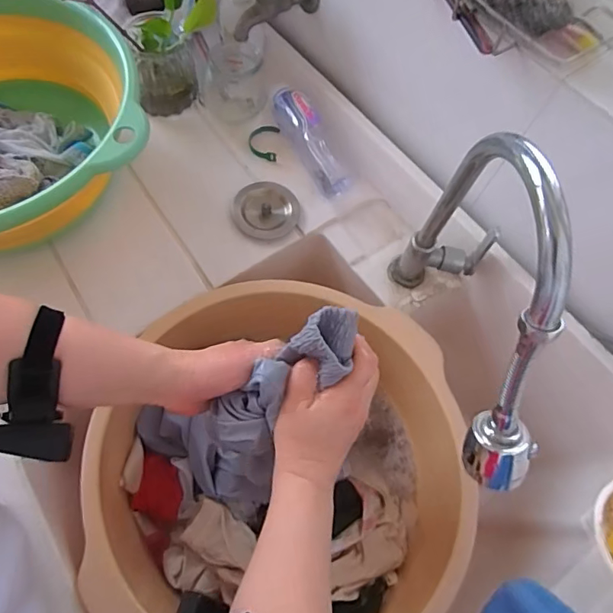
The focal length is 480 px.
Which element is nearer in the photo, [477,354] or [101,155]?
[101,155]

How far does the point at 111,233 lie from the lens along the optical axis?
1.913 ft

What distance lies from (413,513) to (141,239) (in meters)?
0.457

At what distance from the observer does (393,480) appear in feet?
1.929

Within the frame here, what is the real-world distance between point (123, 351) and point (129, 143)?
221 millimetres

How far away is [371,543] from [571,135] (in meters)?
0.480

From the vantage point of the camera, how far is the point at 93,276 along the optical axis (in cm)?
58.5

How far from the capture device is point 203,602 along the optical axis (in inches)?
13.74

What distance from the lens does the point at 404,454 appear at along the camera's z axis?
60.4 cm

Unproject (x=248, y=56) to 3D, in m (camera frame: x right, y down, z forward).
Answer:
(-0.079, -0.345, 0.631)

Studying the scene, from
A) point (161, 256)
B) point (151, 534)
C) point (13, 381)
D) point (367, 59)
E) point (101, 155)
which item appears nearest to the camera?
point (13, 381)

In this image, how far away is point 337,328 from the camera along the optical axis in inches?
15.33

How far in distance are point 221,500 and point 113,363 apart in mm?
242

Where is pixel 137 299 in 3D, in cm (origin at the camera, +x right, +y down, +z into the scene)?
(-21.9, -0.9, 60.4)

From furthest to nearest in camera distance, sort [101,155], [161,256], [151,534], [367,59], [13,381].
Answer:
[367,59] > [161,256] > [151,534] > [101,155] > [13,381]

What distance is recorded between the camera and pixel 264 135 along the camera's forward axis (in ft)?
2.188

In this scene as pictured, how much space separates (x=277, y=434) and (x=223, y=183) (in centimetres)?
38.4

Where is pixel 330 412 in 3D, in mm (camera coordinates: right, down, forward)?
(18, 84, 395)

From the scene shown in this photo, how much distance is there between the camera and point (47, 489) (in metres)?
0.566

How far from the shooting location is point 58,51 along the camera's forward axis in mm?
586

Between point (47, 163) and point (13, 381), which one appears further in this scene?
point (47, 163)

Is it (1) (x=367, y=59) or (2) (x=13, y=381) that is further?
(1) (x=367, y=59)

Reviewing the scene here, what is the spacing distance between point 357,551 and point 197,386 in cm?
26.5
